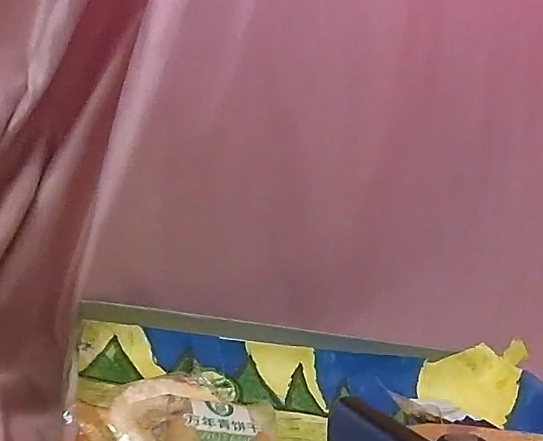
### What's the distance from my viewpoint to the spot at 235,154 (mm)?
414 millimeters

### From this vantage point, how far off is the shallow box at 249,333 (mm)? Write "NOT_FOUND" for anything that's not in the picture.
442 millimeters

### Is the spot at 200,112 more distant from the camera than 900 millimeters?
No

